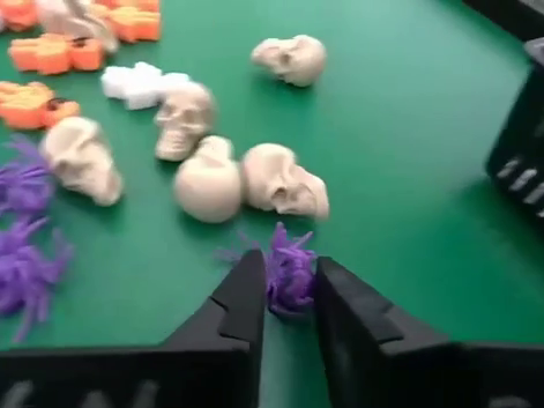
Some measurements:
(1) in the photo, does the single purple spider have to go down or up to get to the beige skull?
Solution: up
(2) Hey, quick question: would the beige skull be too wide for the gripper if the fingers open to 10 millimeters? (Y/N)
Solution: Y.
